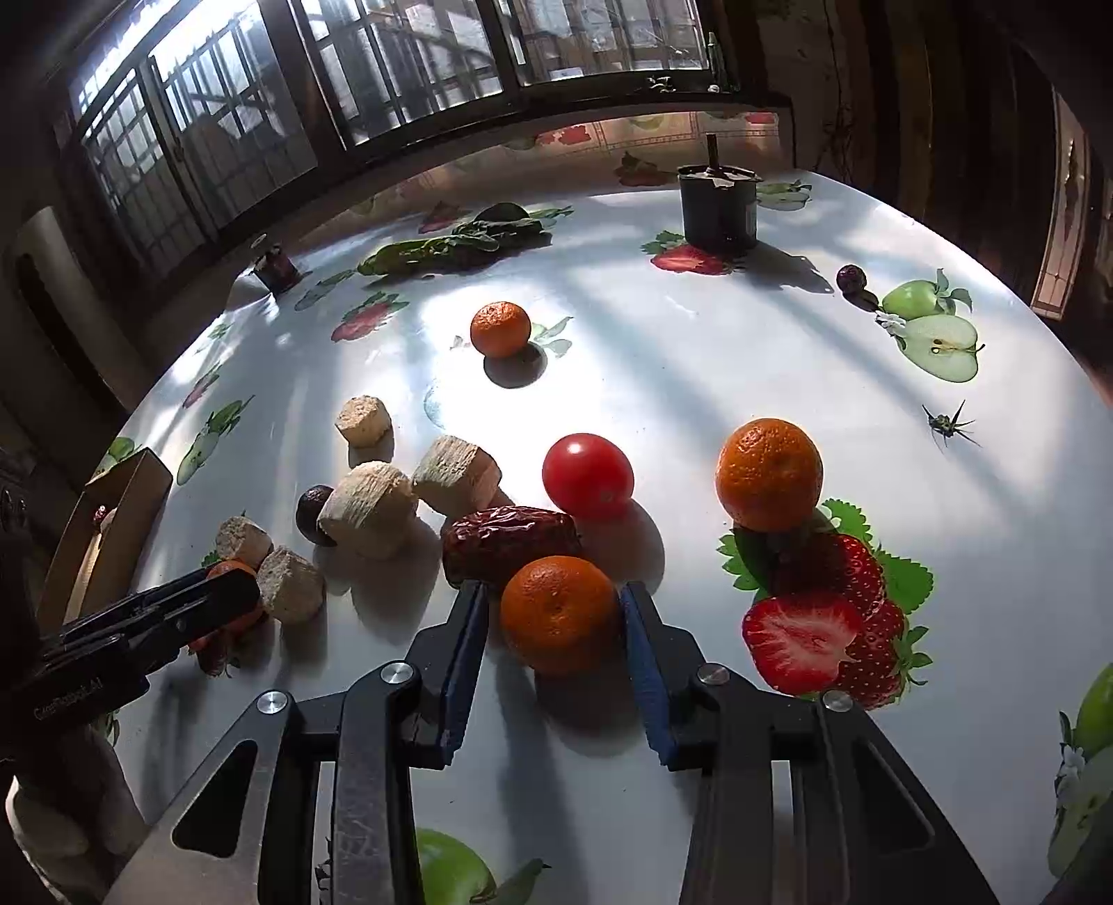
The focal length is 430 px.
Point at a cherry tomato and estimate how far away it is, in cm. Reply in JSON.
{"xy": [585, 473], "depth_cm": 13.2}
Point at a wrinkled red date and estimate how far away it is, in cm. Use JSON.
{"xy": [488, 545], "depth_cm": 12.9}
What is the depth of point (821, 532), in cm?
12.3
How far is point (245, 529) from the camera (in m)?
0.160
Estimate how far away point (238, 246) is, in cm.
103.1
